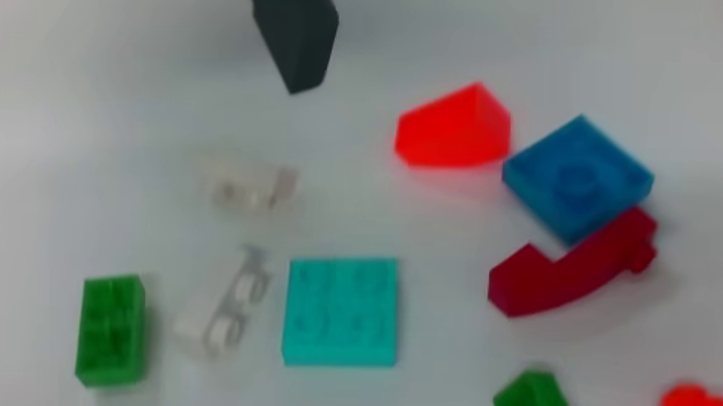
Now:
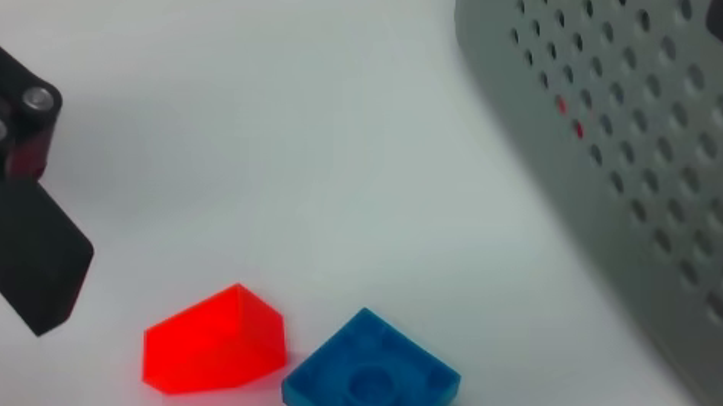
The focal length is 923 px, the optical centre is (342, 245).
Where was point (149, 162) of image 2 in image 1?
out of view
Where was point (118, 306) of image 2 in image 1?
[381, 96]
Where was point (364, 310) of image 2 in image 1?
[581, 116]
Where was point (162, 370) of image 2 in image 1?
[409, 145]
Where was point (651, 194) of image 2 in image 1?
out of view
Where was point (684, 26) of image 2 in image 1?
out of view
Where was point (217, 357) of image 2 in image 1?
[455, 138]
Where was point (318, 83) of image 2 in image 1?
out of view
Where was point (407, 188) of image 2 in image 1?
[639, 26]
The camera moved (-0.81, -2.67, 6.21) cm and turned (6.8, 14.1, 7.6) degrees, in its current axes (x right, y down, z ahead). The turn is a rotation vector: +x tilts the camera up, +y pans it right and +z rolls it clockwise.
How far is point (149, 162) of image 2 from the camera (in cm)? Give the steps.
In image 1: out of view, so can't triangulate
Estimated depth ≈ 29.4 cm
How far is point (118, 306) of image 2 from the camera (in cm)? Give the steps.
In image 1: (381, 96)
Lens distortion: small
With the camera's turn undone = (381, 96) rotated by (-6.8, -14.1, -7.6) degrees = (139, 216)
Parallax in y = 216 - 306 = -90 px
Pixels from centre = 216 - 245 = -29 px
Depth = (focal length × move down - pixels from centre × move ahead) / parallax = (923 × (-2.67) - (-29) × 6.21) / (-90) = (-2464.41 - (-180.09)) / (-90) = -2284.32 / (-90) = 25.4 cm
